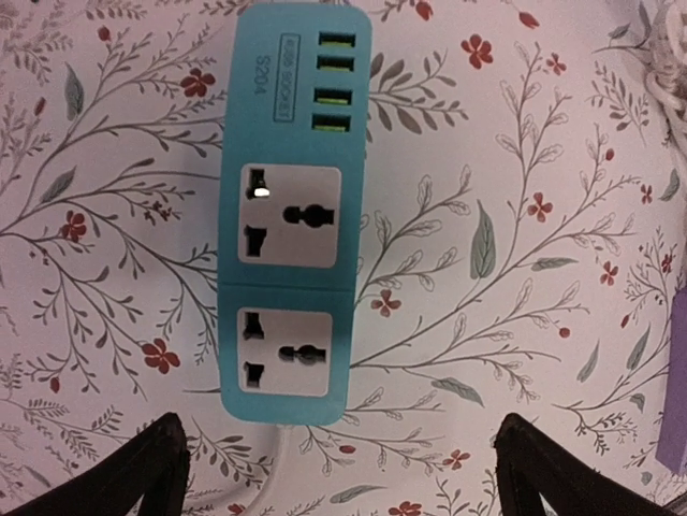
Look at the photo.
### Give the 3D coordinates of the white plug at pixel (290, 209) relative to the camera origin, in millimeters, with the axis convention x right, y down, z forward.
(-16, -14, 120)

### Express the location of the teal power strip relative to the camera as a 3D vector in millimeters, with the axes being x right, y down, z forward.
(-14, -58, 114)

